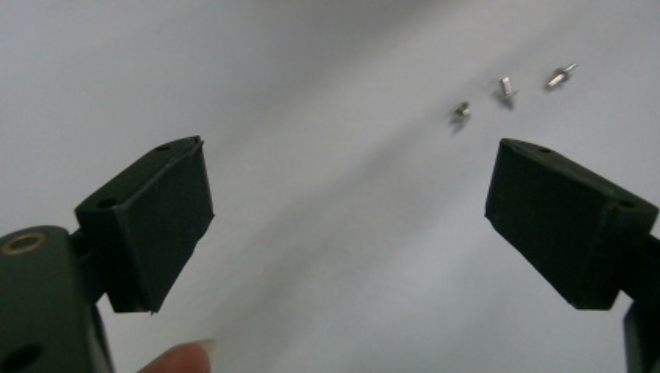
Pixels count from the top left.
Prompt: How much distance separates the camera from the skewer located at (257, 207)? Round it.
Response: I don't see any skewer in this image.

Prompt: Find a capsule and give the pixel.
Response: I don't see the capsule anywhere in the frame.

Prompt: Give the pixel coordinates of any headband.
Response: The camera can't see the headband from here.

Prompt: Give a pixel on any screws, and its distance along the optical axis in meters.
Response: (505, 87), 0.19 m

